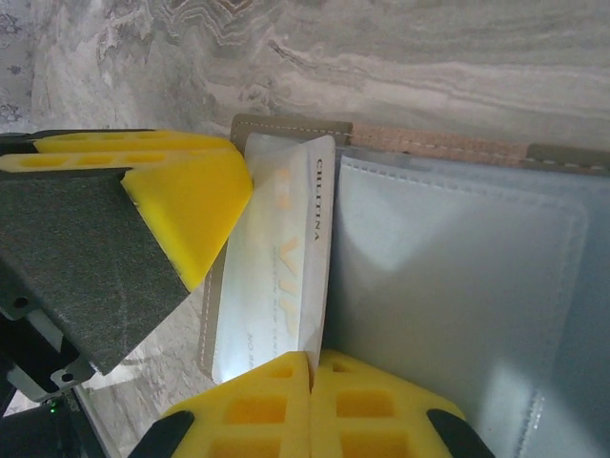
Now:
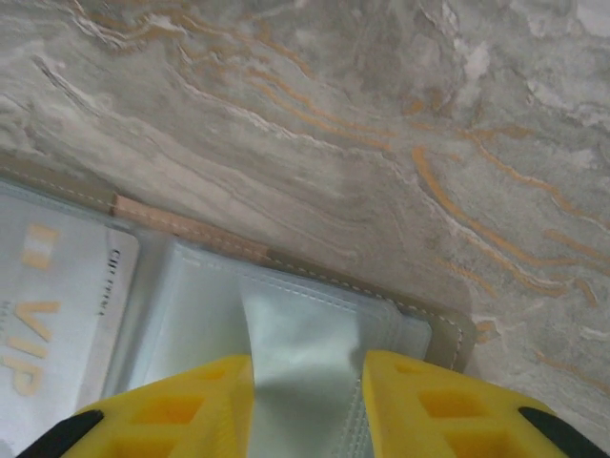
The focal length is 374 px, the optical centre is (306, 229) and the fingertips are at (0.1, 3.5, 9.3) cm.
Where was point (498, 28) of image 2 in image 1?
out of view
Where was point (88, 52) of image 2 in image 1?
[302, 15]
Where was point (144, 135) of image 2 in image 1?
[352, 68]
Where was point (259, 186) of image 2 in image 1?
[485, 70]
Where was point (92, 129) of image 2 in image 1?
[311, 81]
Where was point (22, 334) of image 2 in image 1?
[285, 275]
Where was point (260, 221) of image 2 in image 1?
[490, 115]
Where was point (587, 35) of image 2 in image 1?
out of view
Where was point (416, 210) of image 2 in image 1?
out of view
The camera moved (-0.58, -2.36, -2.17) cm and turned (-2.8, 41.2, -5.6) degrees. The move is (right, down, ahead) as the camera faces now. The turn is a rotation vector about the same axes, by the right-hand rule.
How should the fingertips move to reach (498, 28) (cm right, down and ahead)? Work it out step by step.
Same point in image 1: out of view, so can't triangulate
Estimated depth ≈ 9.5 cm
Right of the camera ≈ 5.0 cm
Down from the camera ≈ -5.2 cm
From the fingertips = (right, down, depth) - fingertips = (5.0, -5.2, 9.5) - (0.1, 3.5, 9.3) = (4.9, -8.7, 0.2) cm
Between the fingers? no
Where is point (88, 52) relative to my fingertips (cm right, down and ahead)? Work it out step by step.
Same point in image 1: (302, 15)
Lens distortion: small
Corrected for the turn = (302, 15) rotated by (2.8, -41.2, 5.6) degrees = (1, -99)
Disparity in y = -99 - 52 = -151 px
Pixels from centre = -99 - 229 = -328 px
Depth = (focal length * move down - pixels from centre * move ahead) / disparity = (374 * (-2.36) - (-328) * (-2.17)) / (-151) = (-882.64 - 711.76) / (-151) = -1594.4 / (-151) = 10.6 cm
Right of the camera = (x - centre x) * depth / focal length = (88 - 306) * 10.6 / 374 = -6.2 cm
Down from the camera = (y - centre y) * depth / focal length = (52 - 229) * 10.6 / 374 = -5.0 cm
From the fingertips = (right, down, depth) - fingertips = (-6.2, -5.0, 10.6) - (0.1, 3.5, 9.3) = (-6.3, -8.5, 1.3) cm
Between the fingers? no
